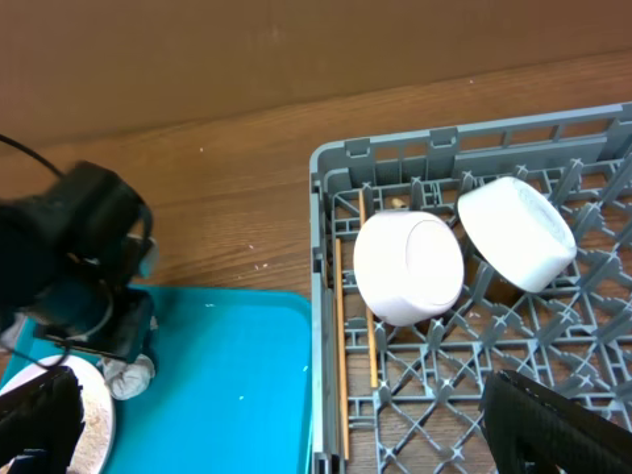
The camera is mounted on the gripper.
Operator: the large teal tray seen at x=220, y=416 relative to the jaws, all three axes please
Answer in a sentence.
Robot: The large teal tray seen at x=220, y=416 is 7.0 centimeters to the left, 31.1 centimeters down and 27.6 centimeters forward.
Operator: tool tip to the white cup seen at x=407, y=252, distance please
Answer in a sentence.
Robot: The fingertips are 31.4 centimeters from the white cup seen at x=407, y=252.
